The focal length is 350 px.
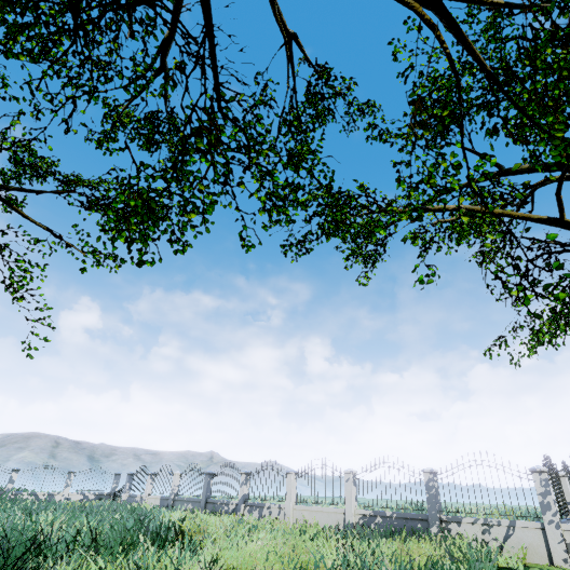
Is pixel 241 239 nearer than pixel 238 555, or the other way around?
pixel 238 555

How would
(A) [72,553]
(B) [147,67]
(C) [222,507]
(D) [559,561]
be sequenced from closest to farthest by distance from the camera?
(A) [72,553], (D) [559,561], (B) [147,67], (C) [222,507]

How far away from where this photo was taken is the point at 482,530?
9.26m

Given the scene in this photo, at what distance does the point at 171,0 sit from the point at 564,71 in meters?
12.8

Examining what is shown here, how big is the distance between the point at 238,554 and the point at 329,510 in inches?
280

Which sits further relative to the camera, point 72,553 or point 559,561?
point 559,561

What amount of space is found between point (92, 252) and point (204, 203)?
14.2 m

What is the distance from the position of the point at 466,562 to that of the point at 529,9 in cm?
1385

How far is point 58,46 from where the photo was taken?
39.7 feet

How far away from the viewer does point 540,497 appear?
8594mm

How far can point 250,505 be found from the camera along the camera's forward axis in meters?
15.9

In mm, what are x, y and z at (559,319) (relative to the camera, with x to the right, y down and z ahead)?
(16930, 2122, 20009)

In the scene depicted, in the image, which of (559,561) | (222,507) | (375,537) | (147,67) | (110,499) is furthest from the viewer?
(110,499)

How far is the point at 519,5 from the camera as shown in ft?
28.9

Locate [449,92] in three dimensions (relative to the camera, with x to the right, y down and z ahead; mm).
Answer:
(9189, -10586, 19294)

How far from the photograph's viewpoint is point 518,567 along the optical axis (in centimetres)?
769

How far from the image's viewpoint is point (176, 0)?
14.9 metres

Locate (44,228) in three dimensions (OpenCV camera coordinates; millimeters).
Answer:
(-13729, -3155, 21194)

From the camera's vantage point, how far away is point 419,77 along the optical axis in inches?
818

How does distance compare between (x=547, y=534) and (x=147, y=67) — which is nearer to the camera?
(x=547, y=534)

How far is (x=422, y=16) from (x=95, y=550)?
40.4 feet

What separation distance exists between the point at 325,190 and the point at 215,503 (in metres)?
18.2

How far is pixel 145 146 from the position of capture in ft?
78.4
